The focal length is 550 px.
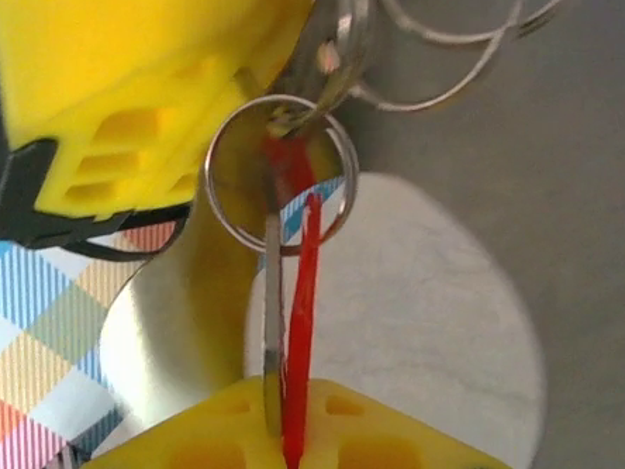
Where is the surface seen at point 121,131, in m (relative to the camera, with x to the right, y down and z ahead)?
(-0.025, -0.013, 0.070)

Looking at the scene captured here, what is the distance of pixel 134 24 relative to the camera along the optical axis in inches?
2.29

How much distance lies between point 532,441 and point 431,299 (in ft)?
0.569

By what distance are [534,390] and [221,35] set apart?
43.9 cm

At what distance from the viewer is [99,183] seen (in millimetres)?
84

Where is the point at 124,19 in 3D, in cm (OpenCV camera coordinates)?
(-2.1, -2.4, 5.8)

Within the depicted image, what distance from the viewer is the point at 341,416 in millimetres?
79

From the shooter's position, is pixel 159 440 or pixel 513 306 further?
pixel 513 306

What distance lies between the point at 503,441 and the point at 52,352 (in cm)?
57.3

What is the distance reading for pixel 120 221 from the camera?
104 mm

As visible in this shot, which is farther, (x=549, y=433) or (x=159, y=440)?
(x=549, y=433)

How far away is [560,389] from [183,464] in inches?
16.27

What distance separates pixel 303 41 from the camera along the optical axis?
6.6 cm

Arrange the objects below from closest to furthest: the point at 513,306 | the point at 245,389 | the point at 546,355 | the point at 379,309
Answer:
the point at 245,389
the point at 546,355
the point at 513,306
the point at 379,309

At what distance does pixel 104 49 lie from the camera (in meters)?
0.059

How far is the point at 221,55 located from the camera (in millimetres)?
62

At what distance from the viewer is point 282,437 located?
7.3 centimetres
